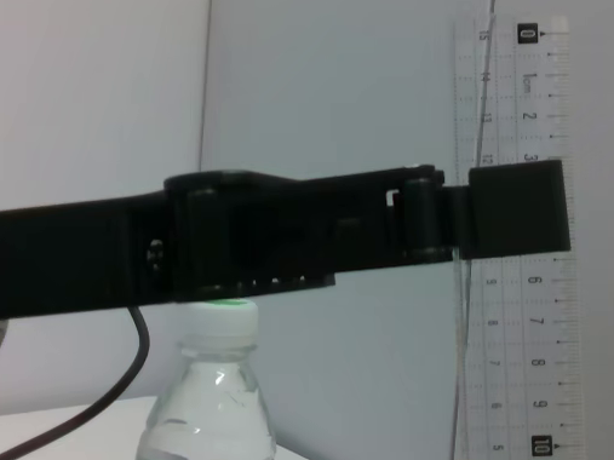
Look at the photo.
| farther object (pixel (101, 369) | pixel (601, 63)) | Pixel (101, 369). |
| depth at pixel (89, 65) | 74.6 centimetres. |
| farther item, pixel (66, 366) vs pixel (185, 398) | Pixel (66, 366). |
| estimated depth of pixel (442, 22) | 54.5 centimetres. |
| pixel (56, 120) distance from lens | 73.2 centimetres. |
